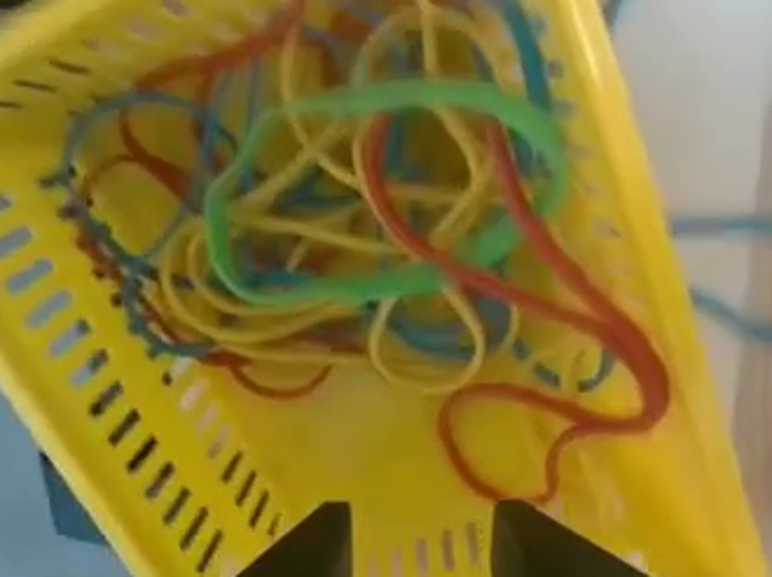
Q: Am I, at my fingertips, closer than 16 centimetres to the yellow bin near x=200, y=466?
A: Yes.
